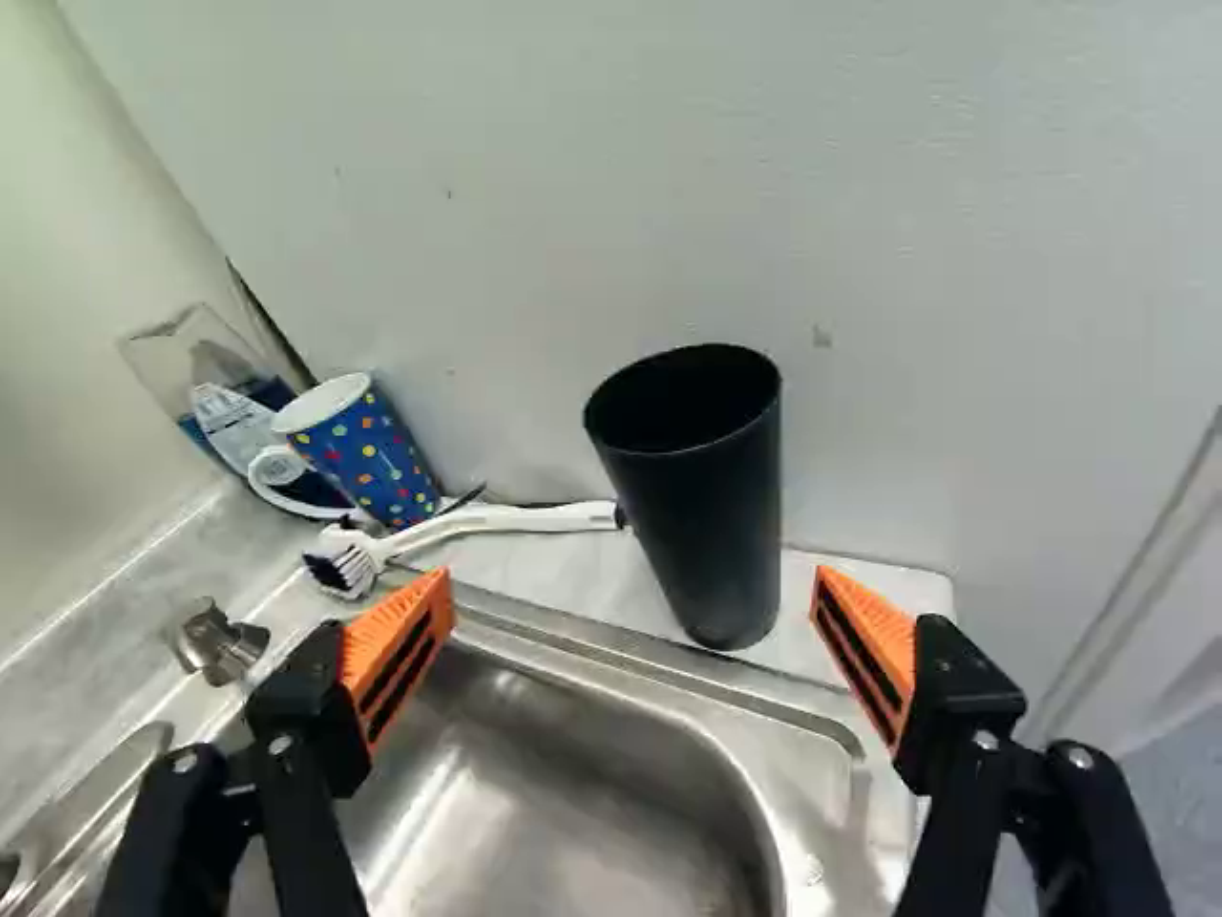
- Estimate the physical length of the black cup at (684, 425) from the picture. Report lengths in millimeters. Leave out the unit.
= 161
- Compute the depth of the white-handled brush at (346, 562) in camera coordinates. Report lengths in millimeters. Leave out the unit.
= 384
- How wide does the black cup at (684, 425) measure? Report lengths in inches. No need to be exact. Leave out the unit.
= 3
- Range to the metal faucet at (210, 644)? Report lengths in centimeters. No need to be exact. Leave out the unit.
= 36
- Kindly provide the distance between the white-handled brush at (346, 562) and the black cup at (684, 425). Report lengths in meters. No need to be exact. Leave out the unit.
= 0.32
